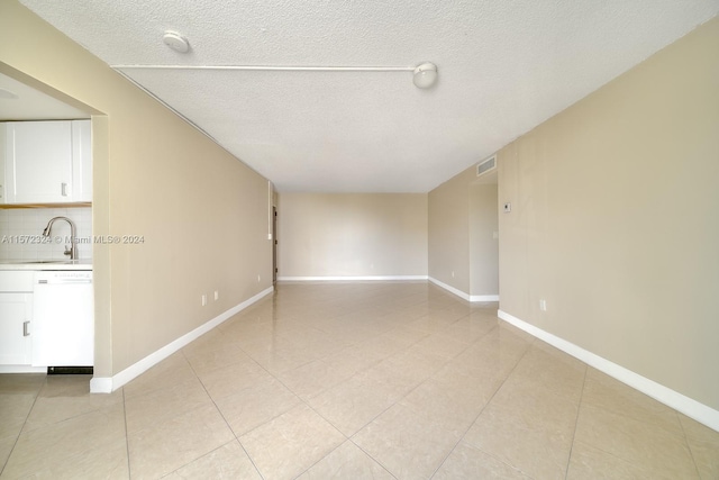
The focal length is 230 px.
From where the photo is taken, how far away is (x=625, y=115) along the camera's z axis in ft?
5.96

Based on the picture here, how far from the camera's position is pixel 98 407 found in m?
1.56

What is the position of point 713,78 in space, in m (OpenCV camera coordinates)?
(2.14, -0.98, 1.38)

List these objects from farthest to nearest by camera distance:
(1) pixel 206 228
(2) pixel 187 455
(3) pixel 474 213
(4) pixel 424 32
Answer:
(3) pixel 474 213, (1) pixel 206 228, (4) pixel 424 32, (2) pixel 187 455

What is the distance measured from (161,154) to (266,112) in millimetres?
1065

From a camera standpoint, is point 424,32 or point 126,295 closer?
point 424,32

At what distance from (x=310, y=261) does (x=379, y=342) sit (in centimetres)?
421

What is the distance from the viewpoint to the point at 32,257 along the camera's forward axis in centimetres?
226

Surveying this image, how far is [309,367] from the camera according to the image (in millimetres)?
2047

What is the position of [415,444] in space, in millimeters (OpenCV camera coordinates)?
(303, 1113, 1249)

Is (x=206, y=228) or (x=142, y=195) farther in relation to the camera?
(x=206, y=228)

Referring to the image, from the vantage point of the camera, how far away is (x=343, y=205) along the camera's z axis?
21.2 feet

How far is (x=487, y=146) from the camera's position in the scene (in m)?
3.21

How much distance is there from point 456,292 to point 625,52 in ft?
13.2

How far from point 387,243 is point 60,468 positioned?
598 cm

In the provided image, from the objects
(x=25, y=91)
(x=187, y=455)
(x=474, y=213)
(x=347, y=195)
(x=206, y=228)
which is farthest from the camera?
(x=347, y=195)

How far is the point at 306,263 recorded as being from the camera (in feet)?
21.0

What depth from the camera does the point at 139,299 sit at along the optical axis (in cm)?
196

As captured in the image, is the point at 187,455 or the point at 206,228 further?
the point at 206,228

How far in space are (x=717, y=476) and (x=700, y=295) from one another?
37.7 inches

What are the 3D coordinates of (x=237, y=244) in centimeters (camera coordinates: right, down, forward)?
(-192, 7, 362)

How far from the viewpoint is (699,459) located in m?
1.18

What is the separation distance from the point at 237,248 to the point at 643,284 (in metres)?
4.49
